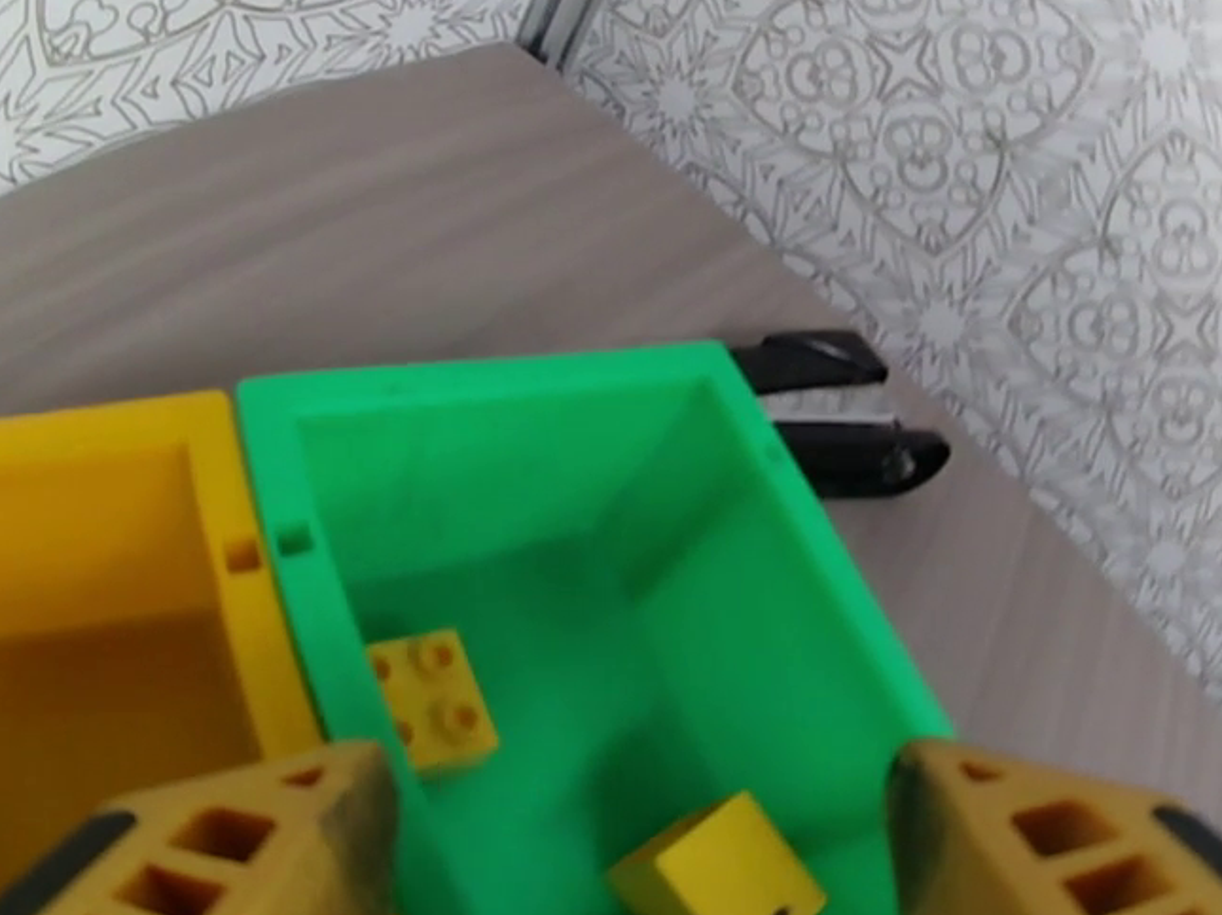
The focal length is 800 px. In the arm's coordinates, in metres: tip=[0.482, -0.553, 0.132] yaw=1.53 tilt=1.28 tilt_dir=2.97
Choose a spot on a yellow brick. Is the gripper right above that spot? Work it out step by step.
Yellow brick: at (720, 885)
Spot straight below the gripper: (459, 887)
Error right in the image ≈ 0.053 m
Error up in the image ≈ 0.001 m
Image right, in the arm's axes = (cos(yaw), sin(yaw)) = (cos(1.53), sin(1.53)) = (0.041, 0.999)
Image up, in the arm's axes = (-sin(yaw), cos(yaw)) = (-0.999, 0.041)
Move = error right × image right + error up × image up = 0.053 × (0.041, 0.999) + 0.001 × (-0.999, 0.041) = (0.001, 0.053) m
Target = tip + move = (0.482, -0.553) + (0.001, 0.053) = (0.483, -0.500) m
Length of the move = √(0.001² + 0.053²) = 0.053 m
Lined up (within 0.02 m)? 0.053 ≥ 0.02, so no
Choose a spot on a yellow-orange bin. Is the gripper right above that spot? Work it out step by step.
Yellow-orange bin: at (21, 444)
Spot straight below the gripper: (459, 887)
Error right in the image ≈ -0.107 m
Error up in the image ≈ 0.043 m
Image right, in the arm's axes = (cos(yaw), sin(yaw)) = (cos(1.53), sin(1.53)) = (0.041, 0.999)
Image up, in the arm's axes = (-sin(yaw), cos(yaw)) = (-0.999, 0.041)
Move = error right × image right + error up × image up = -0.107 × (0.041, 0.999) + 0.043 × (-0.999, 0.041) = (-0.047, -0.105) m
Target = tip + move = (0.482, -0.553) + (-0.047, -0.105) = (0.435, -0.658) m
Length of the move = √((-0.047)² + (-0.105)²) = 0.115 m
Lined up (within 0.02 m)? 0.115 ≥ 0.02, so no
